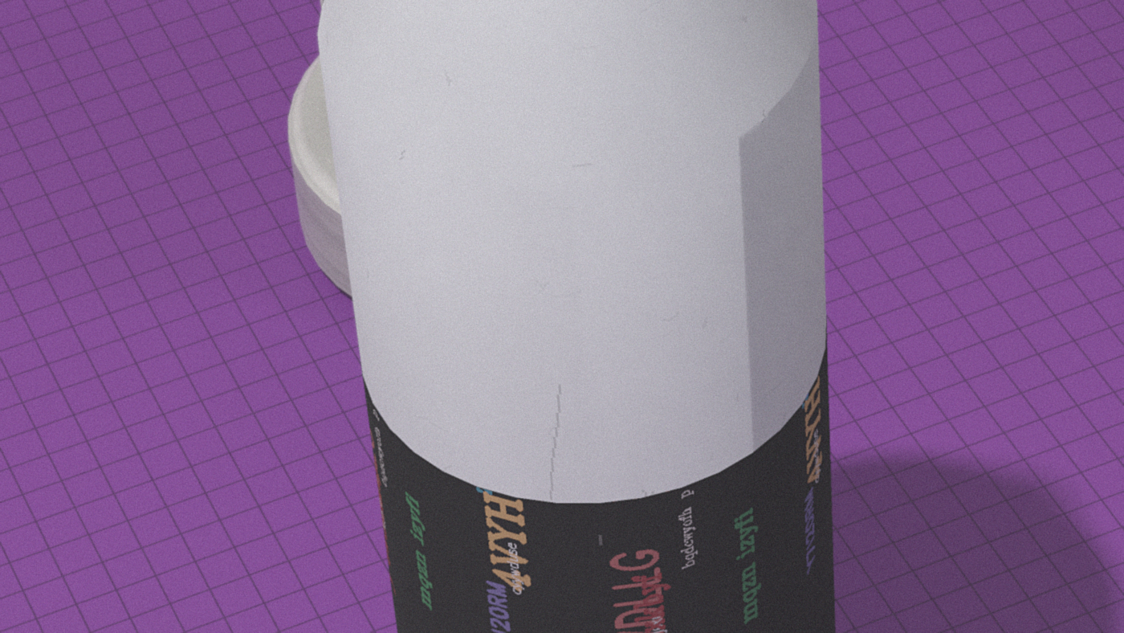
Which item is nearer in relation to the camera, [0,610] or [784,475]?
[784,475]

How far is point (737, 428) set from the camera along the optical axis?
774 millimetres

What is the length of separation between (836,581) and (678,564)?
181 millimetres

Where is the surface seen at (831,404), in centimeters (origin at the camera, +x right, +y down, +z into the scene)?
(6.3, 2.1, 100.6)

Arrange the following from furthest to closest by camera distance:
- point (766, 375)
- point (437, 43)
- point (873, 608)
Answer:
1. point (873, 608)
2. point (766, 375)
3. point (437, 43)

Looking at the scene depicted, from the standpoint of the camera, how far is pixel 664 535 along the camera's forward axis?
78.3 cm

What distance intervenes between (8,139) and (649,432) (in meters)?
0.370

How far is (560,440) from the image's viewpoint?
0.763 metres

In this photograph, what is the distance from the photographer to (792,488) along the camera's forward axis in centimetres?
79.9

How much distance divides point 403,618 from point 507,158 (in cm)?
14.5

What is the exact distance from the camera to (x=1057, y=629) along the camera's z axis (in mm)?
951

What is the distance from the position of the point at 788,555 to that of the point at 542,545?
0.173 ft

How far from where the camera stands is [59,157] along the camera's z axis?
1.086 m

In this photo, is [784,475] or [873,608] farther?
[873,608]

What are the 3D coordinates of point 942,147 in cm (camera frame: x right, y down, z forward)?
(9.5, -4.2, 106.7)

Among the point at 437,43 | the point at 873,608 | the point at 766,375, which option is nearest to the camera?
the point at 437,43

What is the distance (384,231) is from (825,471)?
0.379 ft

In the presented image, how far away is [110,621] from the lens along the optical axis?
38.22 inches

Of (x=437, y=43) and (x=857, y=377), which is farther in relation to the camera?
(x=857, y=377)

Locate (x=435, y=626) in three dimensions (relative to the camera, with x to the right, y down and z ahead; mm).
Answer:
(-24, 59, 820)

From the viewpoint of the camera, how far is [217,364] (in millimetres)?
1028

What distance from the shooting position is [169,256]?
41.60 inches

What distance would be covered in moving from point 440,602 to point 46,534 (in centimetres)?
20.3
